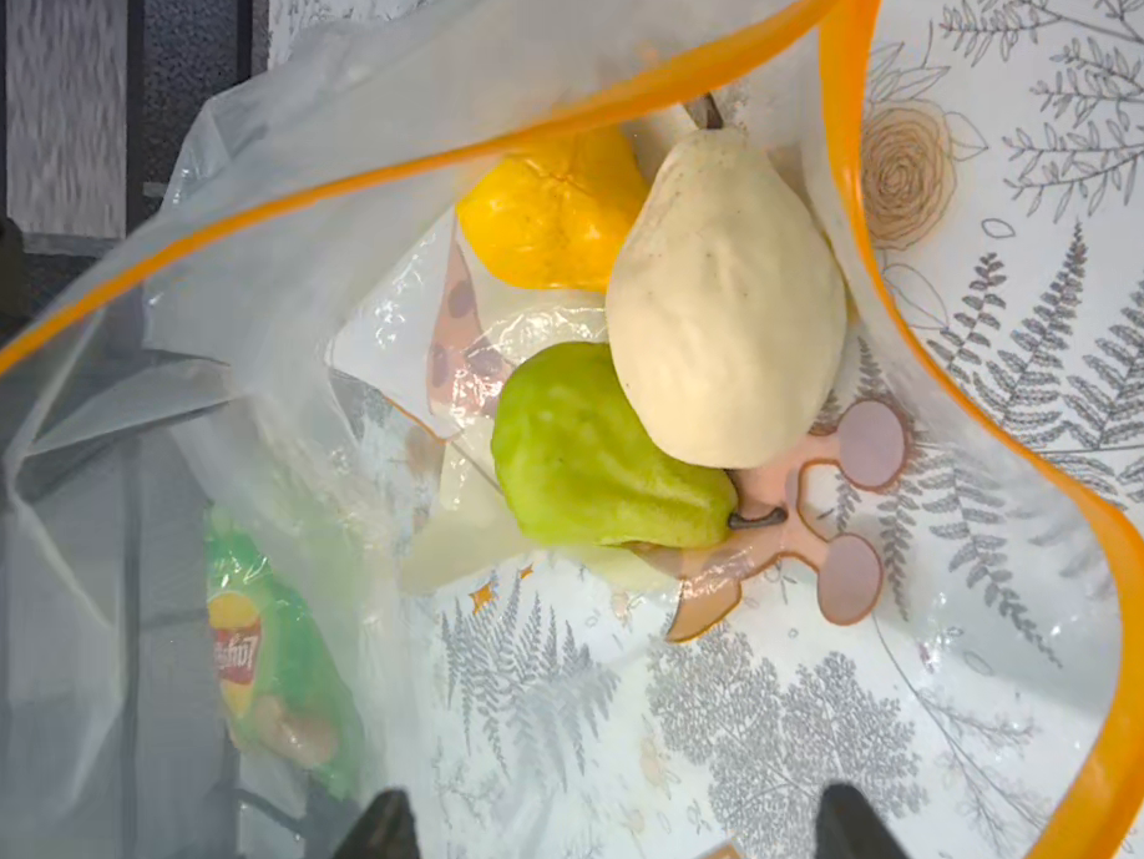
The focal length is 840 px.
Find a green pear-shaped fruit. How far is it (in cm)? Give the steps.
Position in the image: (601, 453)
Endpoints: (511, 379), (667, 549)
Size in the image = sqrt((667 - 511)^2 + (549 - 379)^2) = 231 px
Real size: about 7.6 cm
Depth = focal length * real size / size in the image = 840 * 7.6 / 231 = 27.6 cm
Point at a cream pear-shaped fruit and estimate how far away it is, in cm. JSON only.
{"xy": [732, 303], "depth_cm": 22.1}
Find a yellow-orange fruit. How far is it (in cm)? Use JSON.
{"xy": [548, 225], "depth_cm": 29.8}
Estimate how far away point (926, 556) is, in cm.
23.9
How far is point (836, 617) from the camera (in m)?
0.261
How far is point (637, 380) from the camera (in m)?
0.238
